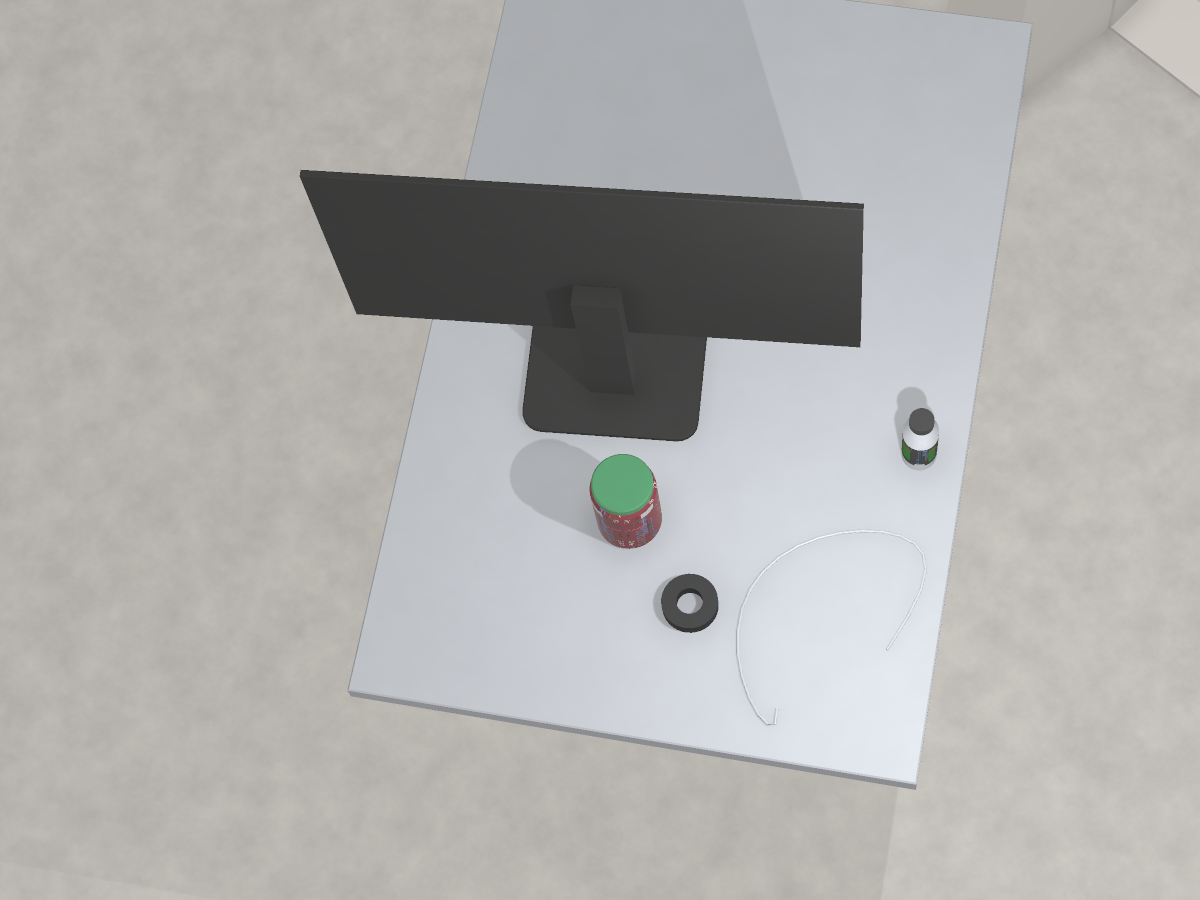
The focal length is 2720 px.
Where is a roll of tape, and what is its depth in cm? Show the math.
Pixel: (683, 588)
Edges: (690, 574), (690, 632)
Size in the image = 632 - 574 = 58 px
Real size ~ 7.1 cm
Depth = focal length * real size / size in the image = 2720 * 7.1 / 58 = 333.0 cm
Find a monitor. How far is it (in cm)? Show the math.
Pixel: (598, 281)
Edges: (350, 297), (860, 327)
Size in the image = sqrt((860 - 350)**2 + (327 - 297)**2) = 511 px
Real size ~ 60.6 cm
Depth = focal length * real size / size in the image = 2720 * 60.6 / 511 = 322.6 cm
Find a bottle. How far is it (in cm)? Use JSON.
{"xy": [920, 440], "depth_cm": 323.4}
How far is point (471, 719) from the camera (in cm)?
410.7
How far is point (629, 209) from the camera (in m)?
2.930
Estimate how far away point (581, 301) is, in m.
3.127
